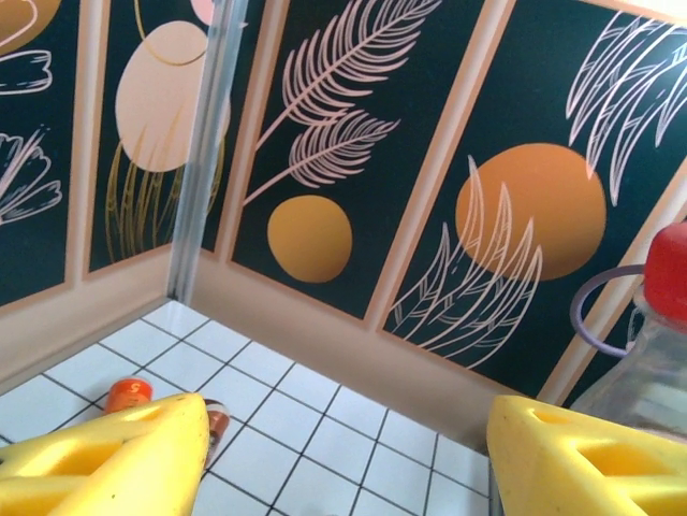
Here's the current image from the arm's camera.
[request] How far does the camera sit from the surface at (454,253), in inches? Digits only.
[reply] 29.5
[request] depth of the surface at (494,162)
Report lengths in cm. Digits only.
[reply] 68.3
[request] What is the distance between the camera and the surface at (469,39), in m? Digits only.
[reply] 0.642
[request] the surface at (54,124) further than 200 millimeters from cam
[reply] yes
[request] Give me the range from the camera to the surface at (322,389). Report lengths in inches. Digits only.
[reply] 31.3
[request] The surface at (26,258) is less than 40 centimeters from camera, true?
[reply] no
